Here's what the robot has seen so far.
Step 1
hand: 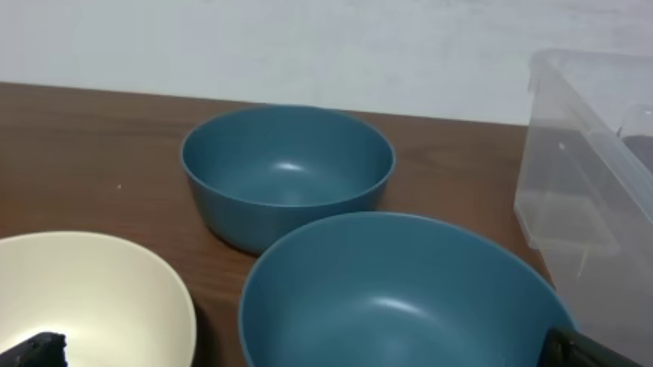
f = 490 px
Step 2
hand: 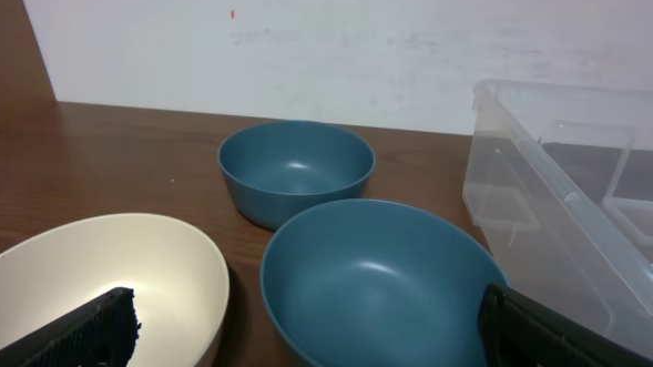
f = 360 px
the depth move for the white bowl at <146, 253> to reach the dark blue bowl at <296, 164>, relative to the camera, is farther
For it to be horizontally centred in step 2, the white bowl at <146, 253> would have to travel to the right.
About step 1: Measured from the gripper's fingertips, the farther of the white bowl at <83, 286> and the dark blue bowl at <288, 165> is the dark blue bowl.
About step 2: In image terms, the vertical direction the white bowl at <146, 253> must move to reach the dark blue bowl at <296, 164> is up.
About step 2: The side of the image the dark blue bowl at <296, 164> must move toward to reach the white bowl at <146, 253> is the left.
